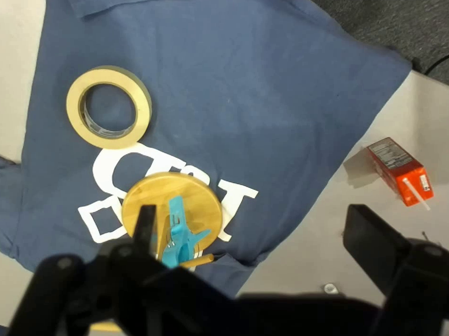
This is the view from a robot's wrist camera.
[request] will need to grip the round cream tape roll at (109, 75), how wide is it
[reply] About 11.9 cm.
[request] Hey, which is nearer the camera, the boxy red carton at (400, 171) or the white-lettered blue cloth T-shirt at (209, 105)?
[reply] the boxy red carton
